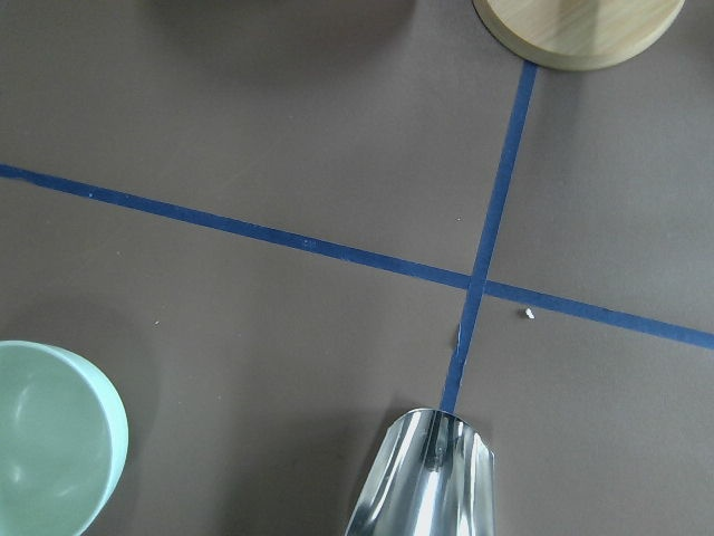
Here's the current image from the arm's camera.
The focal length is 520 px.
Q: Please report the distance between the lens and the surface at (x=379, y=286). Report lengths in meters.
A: About 0.363 m from the camera.
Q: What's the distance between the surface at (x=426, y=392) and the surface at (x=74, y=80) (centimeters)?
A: Close to 34.7 cm.
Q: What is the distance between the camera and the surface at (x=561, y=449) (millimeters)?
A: I'd estimate 348 mm.
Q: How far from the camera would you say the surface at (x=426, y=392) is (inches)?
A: About 14.1 in from the camera.
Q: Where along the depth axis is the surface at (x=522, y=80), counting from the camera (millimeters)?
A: 360 mm, roughly.
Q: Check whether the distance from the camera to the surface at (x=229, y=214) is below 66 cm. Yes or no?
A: yes
